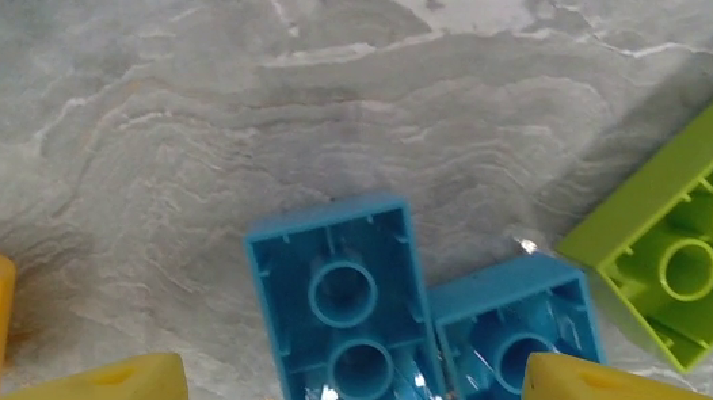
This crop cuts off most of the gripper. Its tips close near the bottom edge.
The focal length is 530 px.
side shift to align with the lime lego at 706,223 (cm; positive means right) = 7.5
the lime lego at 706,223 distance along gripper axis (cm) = 2.9
